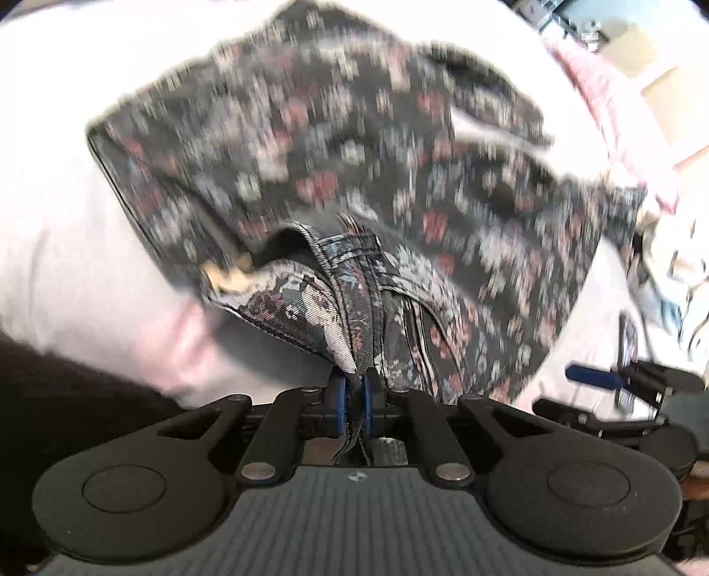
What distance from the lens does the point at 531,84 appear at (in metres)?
0.588

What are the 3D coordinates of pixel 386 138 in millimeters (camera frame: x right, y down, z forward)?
(20, -123, 235)

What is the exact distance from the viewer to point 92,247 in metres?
0.170

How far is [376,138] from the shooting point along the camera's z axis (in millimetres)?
232

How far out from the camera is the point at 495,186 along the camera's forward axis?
11.72 inches

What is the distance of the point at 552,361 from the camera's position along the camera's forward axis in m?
0.326

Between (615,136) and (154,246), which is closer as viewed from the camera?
(154,246)

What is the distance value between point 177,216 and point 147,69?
0.626 ft

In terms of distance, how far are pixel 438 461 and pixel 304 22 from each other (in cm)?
38.8

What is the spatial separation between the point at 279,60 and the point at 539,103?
604 millimetres

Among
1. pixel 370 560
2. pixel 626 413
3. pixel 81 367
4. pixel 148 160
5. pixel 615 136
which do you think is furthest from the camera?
pixel 615 136

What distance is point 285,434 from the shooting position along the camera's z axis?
7.3cm

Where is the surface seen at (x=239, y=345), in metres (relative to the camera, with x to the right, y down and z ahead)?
(-0.075, 0.030, 0.197)

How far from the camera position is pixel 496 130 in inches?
16.16

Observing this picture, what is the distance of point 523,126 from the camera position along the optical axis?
18.04 inches

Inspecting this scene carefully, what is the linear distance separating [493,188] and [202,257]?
0.267m

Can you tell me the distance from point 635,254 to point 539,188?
362 mm

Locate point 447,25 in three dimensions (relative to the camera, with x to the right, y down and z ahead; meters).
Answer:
(0.182, -0.569, 0.503)

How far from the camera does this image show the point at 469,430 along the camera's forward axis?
8.2cm

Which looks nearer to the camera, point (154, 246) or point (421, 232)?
point (154, 246)

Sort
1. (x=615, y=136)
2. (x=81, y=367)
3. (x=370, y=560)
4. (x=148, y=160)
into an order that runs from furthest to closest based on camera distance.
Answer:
(x=615, y=136) → (x=148, y=160) → (x=81, y=367) → (x=370, y=560)

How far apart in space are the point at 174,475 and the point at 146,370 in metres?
0.155

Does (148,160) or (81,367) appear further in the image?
(148,160)
